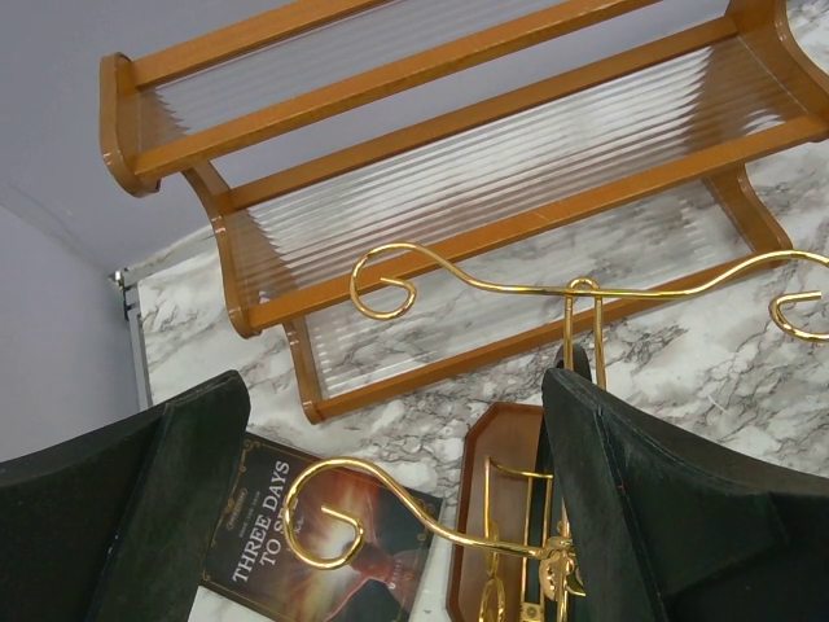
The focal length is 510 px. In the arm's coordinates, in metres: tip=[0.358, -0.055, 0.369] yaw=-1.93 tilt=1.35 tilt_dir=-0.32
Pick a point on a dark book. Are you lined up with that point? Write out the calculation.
Dark book: at (251, 566)
Where the gripper would land if lowered vertically: (472, 511)
Gap right in the picture ≈ -0.206 m
Gap up in the picture ≈ -0.043 m
Picture right, in the arm's axes = (cos(yaw), sin(yaw)) = (cos(-1.93), sin(-1.93)) = (-0.352, -0.936)
Picture up, in the arm's axes = (-sin(yaw), cos(yaw)) = (0.936, -0.352)
Move = gap right × picture right + gap up × picture up = -0.206 × (-0.352, -0.936) + (-0.043) × (0.936, -0.352) = (0.032, 0.208) m
Goal = tip + move = (0.358, -0.055) + (0.032, 0.208) = (0.390, 0.153) m
Distance to move = √(0.032² + 0.208²) = 0.210 m
Lined up (within 0.02 m)? 0.210 ≥ 0.02, so no
